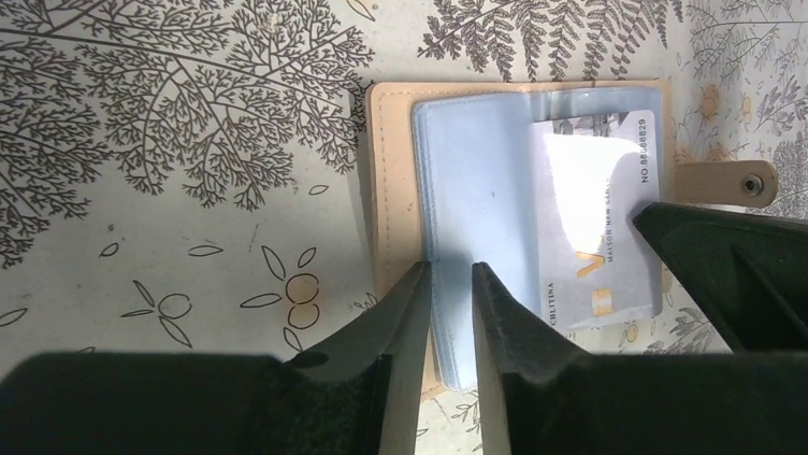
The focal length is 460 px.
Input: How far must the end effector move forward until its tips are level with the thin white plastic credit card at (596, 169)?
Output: The along-axis distance from the fingertips to the thin white plastic credit card at (596, 169) works out to 1.9 in.
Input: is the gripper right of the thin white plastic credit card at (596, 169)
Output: No.
